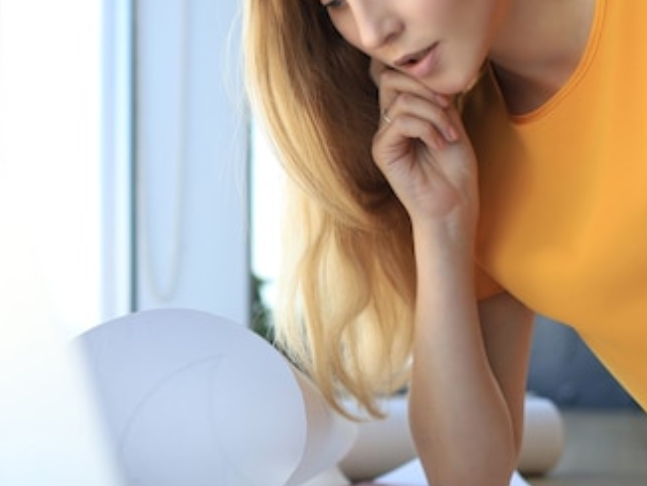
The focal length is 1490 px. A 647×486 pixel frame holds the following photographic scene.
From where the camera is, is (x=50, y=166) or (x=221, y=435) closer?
(x=221, y=435)

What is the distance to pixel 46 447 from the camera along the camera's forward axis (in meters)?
0.56

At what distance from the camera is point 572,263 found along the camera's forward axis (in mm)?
1520

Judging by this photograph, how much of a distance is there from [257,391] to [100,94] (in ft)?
5.68

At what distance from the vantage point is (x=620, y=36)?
1.49 m

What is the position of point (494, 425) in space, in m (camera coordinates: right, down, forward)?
(0.18, 0.19, 1.60)

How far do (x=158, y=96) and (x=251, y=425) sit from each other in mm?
1984

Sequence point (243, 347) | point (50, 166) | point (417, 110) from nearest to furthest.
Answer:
point (243, 347), point (417, 110), point (50, 166)

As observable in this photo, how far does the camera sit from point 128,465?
128 centimetres

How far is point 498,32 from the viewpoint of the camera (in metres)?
1.55

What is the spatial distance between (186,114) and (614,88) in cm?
182

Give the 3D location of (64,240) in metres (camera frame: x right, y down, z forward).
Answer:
(-0.42, 0.00, 2.40)

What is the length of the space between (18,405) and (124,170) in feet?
8.77

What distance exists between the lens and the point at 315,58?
162cm

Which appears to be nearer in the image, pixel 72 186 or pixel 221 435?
pixel 221 435

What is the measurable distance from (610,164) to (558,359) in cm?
291

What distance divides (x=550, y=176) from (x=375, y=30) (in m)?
0.28

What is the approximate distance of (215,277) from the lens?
3.25 metres

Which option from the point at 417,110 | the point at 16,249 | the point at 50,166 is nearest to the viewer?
the point at 16,249

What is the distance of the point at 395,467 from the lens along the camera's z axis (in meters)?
2.19

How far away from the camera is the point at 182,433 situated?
4.23 feet

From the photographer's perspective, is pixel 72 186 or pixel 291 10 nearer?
pixel 291 10

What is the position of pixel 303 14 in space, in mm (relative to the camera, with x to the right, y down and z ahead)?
(-22, -246, 1604)
